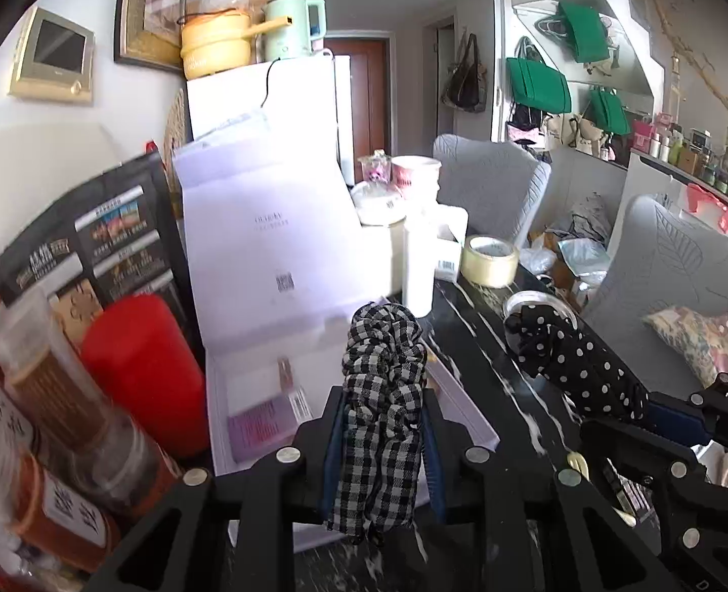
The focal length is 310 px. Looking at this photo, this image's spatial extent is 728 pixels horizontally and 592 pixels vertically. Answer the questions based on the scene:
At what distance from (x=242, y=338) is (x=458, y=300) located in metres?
0.313

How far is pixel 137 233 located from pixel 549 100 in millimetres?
2003

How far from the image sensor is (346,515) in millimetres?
89

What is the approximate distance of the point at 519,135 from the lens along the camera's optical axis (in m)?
1.524

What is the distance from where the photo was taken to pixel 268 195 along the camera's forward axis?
1.238ft

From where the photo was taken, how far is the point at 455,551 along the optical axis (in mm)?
179

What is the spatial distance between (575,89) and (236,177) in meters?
2.452

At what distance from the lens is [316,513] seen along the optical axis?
62mm

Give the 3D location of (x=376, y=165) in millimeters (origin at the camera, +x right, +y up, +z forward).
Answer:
(29, 329, 735)

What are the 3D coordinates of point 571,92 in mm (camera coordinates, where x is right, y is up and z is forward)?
(1465, 1519, 1506)

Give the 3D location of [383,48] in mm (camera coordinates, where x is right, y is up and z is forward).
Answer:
(183, 2994, 2857)

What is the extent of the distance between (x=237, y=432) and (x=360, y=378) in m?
0.226

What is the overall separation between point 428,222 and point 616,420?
0.330m

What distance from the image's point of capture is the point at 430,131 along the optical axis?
2.759 m

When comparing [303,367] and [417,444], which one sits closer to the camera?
[417,444]

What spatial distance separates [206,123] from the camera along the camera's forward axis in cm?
75.0

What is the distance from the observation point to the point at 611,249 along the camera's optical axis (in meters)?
1.344

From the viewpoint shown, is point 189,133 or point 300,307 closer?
point 300,307

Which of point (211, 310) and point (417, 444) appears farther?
point (211, 310)

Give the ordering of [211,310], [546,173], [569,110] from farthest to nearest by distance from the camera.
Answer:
1. [569,110]
2. [546,173]
3. [211,310]

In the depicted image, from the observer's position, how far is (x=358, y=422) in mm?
98

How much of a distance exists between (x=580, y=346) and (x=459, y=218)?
1.304 feet

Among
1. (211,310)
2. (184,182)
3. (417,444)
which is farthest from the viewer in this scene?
(184,182)
